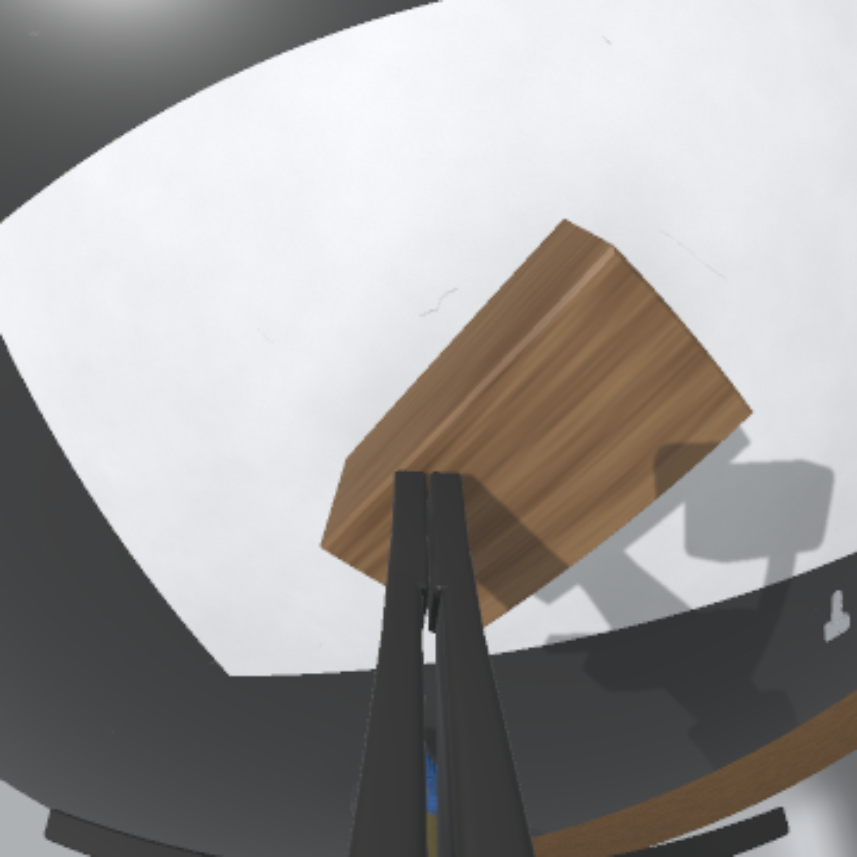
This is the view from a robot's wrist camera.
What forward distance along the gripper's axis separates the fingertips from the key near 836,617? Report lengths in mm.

18 millimeters

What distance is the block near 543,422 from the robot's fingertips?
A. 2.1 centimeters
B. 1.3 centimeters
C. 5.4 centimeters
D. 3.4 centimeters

D

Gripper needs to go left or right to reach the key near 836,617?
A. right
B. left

A

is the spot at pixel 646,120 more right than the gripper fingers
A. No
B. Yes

B

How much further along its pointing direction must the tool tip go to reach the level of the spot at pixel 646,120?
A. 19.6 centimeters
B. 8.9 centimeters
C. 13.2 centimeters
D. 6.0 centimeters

D

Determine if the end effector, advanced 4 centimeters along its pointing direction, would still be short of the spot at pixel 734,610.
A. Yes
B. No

B

